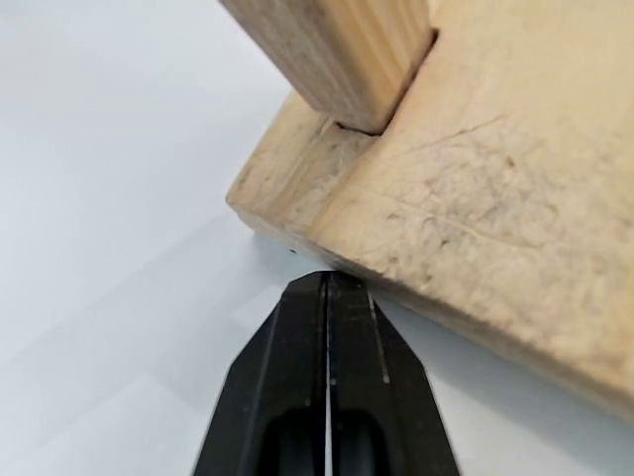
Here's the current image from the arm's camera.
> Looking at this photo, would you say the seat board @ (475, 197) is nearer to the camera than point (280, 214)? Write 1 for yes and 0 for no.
1
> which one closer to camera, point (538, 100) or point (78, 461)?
Point (538, 100).
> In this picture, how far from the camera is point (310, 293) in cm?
7.6 centimetres.
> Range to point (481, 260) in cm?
6.0 centimetres.
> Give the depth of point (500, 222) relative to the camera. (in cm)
6.0 centimetres.
